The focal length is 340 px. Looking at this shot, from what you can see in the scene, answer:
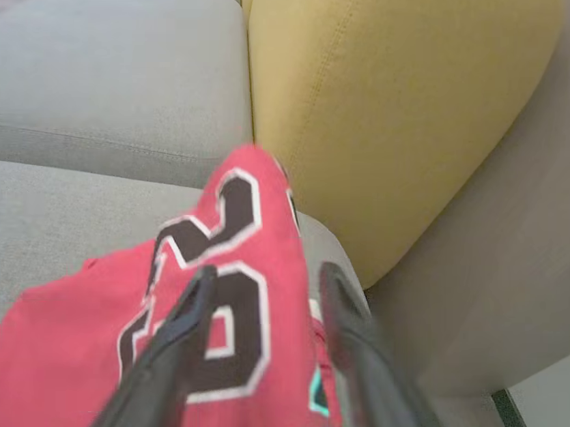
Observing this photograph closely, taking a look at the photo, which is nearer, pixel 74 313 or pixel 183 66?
pixel 74 313

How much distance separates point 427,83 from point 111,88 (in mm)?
473

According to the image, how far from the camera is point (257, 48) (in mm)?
868

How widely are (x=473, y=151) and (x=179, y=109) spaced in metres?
0.453

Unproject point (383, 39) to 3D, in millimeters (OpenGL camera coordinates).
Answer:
(105, 185, -383)

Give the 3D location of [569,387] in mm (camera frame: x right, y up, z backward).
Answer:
(532, -323, -610)

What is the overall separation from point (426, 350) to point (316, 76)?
501 millimetres

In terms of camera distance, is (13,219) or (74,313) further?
(13,219)

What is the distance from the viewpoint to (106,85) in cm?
55.5

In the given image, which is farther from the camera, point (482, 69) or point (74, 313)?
point (482, 69)

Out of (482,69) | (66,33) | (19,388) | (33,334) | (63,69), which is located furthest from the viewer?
(66,33)

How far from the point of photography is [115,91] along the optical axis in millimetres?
549

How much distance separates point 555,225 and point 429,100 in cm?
22.2

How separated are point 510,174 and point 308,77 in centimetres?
30.8

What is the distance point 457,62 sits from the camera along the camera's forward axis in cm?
40.1

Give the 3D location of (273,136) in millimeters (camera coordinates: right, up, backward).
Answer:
(-18, 115, -523)

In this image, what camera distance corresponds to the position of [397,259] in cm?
62.3

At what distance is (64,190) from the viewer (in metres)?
0.340

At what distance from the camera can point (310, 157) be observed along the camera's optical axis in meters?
0.468

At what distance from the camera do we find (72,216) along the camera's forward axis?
313mm

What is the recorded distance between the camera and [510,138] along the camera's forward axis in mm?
486

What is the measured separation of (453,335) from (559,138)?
0.320 m

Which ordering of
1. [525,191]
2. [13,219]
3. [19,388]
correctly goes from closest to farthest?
[19,388], [13,219], [525,191]
